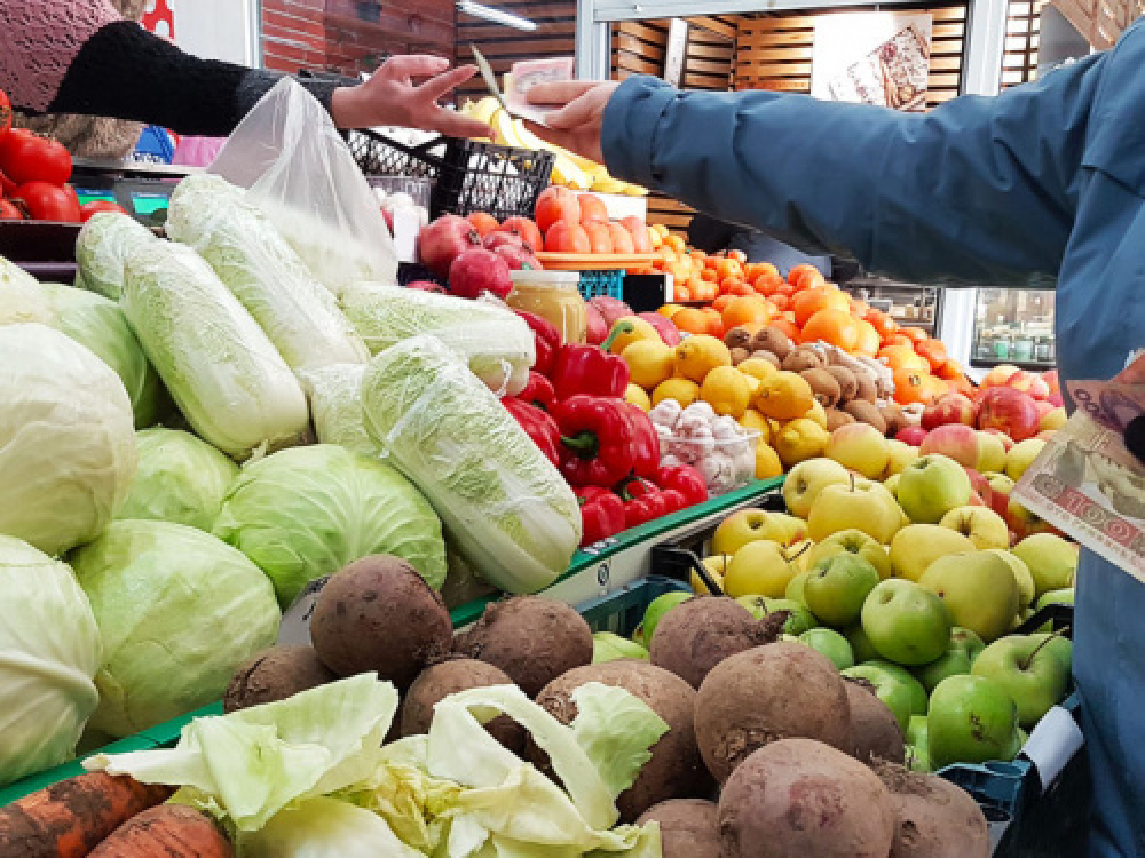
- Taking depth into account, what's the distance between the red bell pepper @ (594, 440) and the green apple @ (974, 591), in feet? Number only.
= 1.4
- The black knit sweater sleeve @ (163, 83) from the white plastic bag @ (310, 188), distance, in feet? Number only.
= 0.8
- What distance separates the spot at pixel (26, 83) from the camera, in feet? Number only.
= 5.1
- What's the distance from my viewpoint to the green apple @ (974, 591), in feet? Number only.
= 4.0
